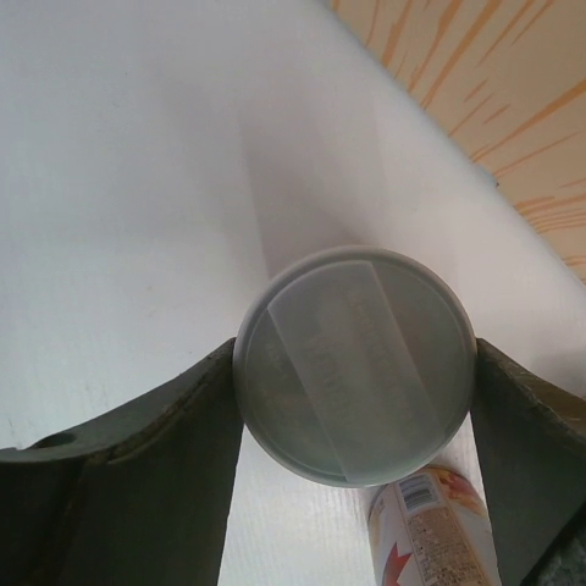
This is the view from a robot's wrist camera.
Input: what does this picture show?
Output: it's a close view from above of two dark gripper fingers around a round, grey-topped container, with a labelled container partly visible below it on a white surface.
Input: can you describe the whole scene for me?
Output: a dark gripper is holding a round container with a greyish lid over a pale white surface. near the bottom, partly hidden, there's another container with a printed label and a barcode. in the top right corner there's a tan, wood-look surface with orange-brown streaks.
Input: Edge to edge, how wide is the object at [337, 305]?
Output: about 0.065 m
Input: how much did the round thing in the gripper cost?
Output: i can't tell its price from the photo.
